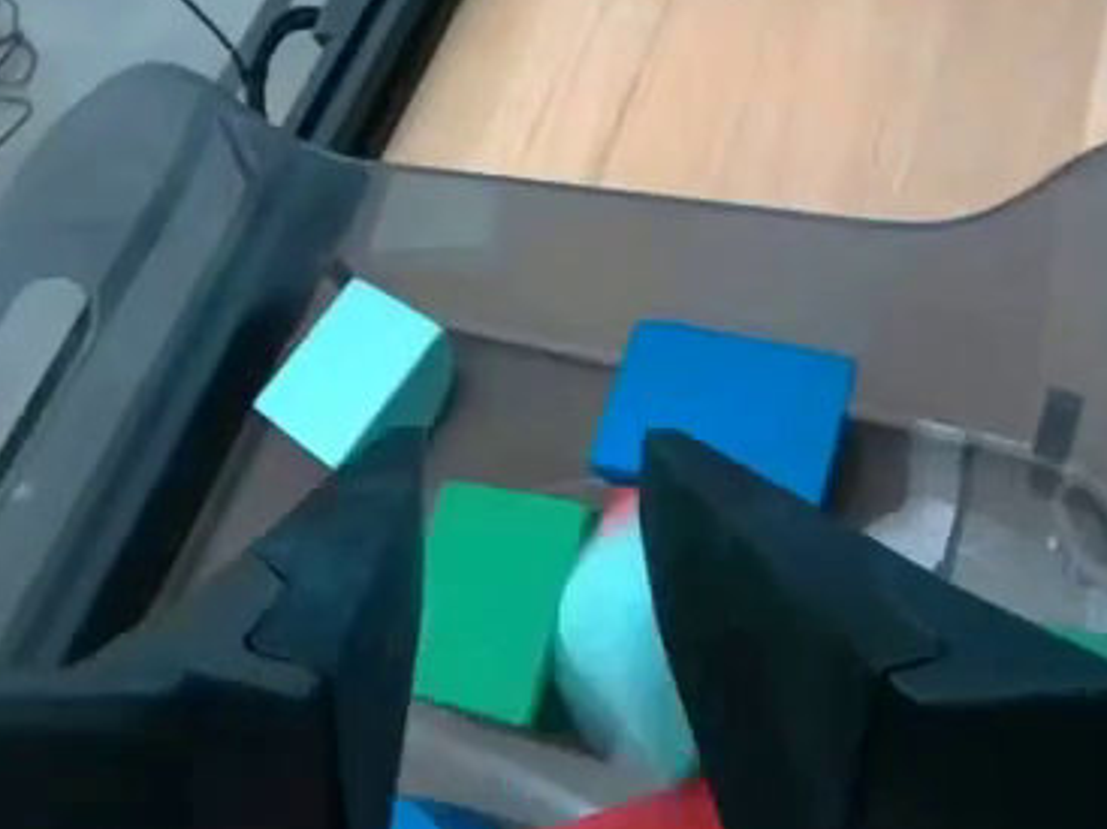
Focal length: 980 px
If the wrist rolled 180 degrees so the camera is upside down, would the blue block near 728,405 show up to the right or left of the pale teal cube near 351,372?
left
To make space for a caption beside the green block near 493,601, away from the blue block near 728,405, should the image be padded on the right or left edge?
left
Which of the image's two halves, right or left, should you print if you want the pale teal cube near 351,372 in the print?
left
